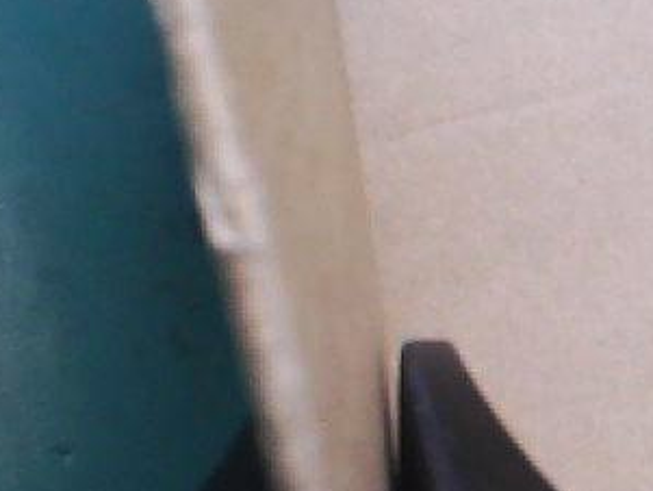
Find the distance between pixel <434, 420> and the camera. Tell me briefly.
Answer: Roughly 9.8cm from the viewpoint.
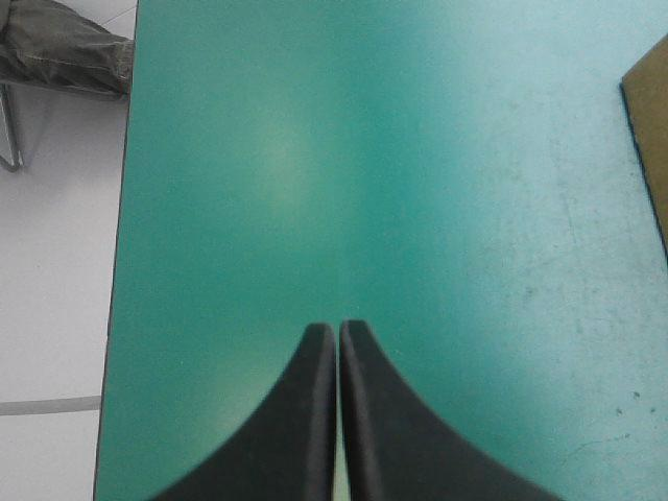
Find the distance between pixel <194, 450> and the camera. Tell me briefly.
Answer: Roughly 35.0cm from the viewpoint.
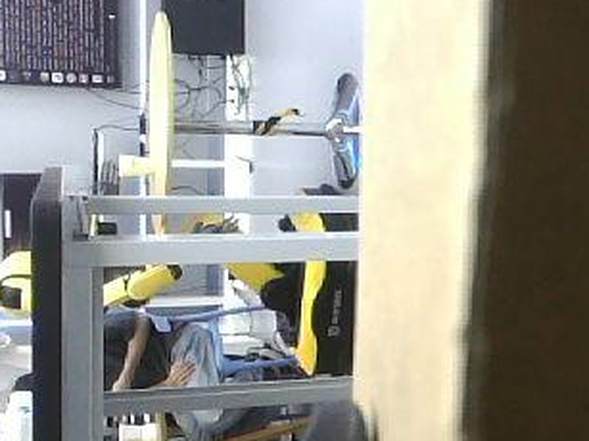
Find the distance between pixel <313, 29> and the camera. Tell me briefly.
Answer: Roughly 360.1cm from the viewpoint.
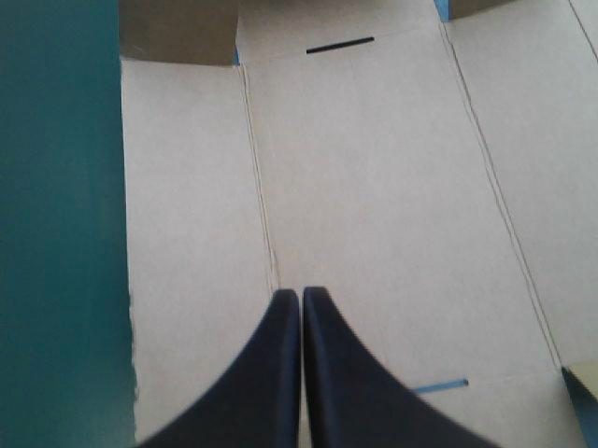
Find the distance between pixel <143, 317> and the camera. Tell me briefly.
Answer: Roughly 33.0cm from the viewpoint.
